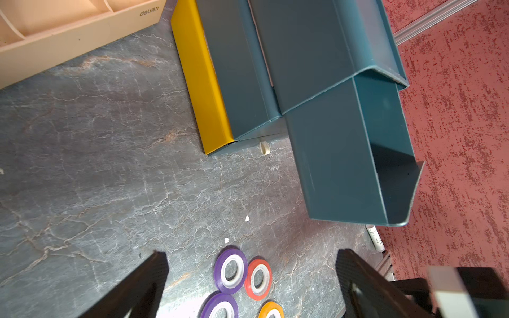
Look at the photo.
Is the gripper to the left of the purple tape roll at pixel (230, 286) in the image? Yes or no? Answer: no
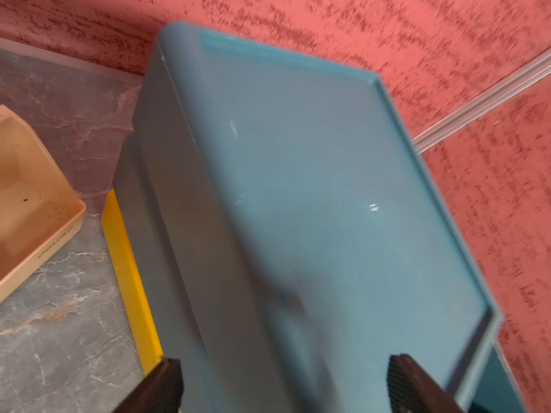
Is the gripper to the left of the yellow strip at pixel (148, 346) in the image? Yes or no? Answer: no
